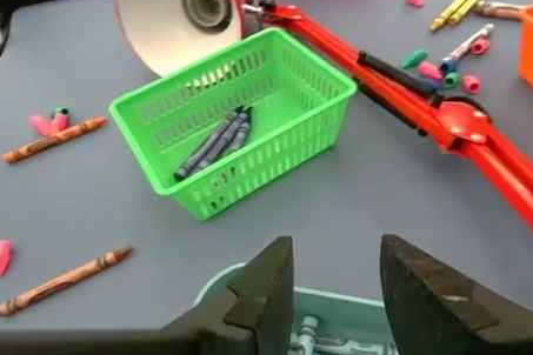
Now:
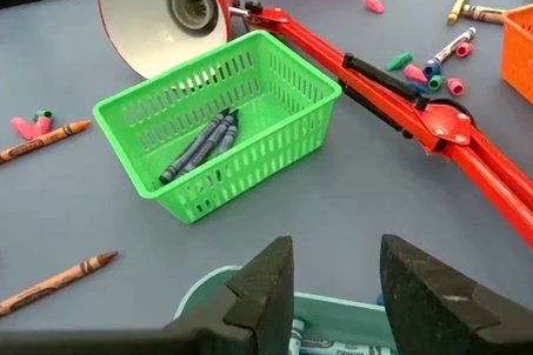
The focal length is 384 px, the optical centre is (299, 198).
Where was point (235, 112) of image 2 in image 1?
[249, 109]
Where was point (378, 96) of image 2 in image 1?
[393, 94]
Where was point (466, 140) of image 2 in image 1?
[482, 138]
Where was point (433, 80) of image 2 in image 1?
[448, 77]
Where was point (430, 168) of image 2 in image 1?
[445, 167]
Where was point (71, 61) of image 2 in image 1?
[87, 59]
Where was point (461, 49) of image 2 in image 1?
[477, 46]
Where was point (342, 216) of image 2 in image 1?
[356, 214]
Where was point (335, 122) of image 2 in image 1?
[350, 120]
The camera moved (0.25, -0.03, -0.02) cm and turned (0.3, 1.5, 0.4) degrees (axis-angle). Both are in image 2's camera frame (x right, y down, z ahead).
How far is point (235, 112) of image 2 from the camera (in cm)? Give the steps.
Same point in image 1: (249, 109)
Lens distortion: small
With the camera's turn undone = (249, 109) rotated by (-0.3, -1.5, -0.4) degrees = (238, 111)
Parallax in x = 238 - 235 = 3 px, too small to triangulate
Depth ~ 33.7 cm
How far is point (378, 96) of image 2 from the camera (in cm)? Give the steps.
Same point in image 1: (393, 94)
Lens distortion: small
With the camera's turn undone = (393, 94) rotated by (-0.3, -1.5, -0.4) degrees = (382, 96)
Parallax in x = 382 - 378 = 4 px, too small to triangulate
Depth ~ 29.5 cm
